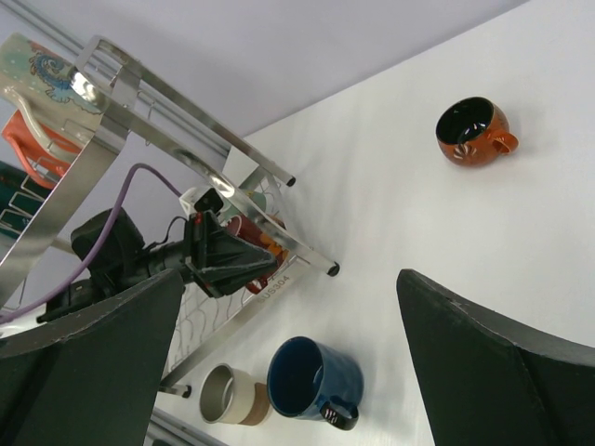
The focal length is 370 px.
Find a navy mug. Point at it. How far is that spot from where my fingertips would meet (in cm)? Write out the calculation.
Where the fingertips would meet: pixel (288, 275), depth: about 14.9 cm
Navy mug: pixel (309, 376), depth: about 48.2 cm
Forward = object depth - fingertip depth = 48.2 - 14.9 = 33.3 cm
Right of the fingertips: about 1.9 cm
Down from the fingertips: about 18.0 cm
Distance = sqrt(forward^2 + right^2 + down^2) = sqrt(33.3^2 + 1.9^2 + 18.0^2) = 37.9 cm
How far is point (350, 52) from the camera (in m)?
0.703
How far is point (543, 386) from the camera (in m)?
0.063
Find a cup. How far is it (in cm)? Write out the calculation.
Pixel: (471, 118)
Edges: (458, 102), (488, 163)
Size in pixels = sqrt((488 - 458)^2 + (163 - 102)^2) = 68 px
Actual size: about 9.0 cm
Depth = focal length * actual size / size in pixels = 370 * 9.0 / 68 = 49.0 cm
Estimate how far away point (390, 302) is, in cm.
47.3
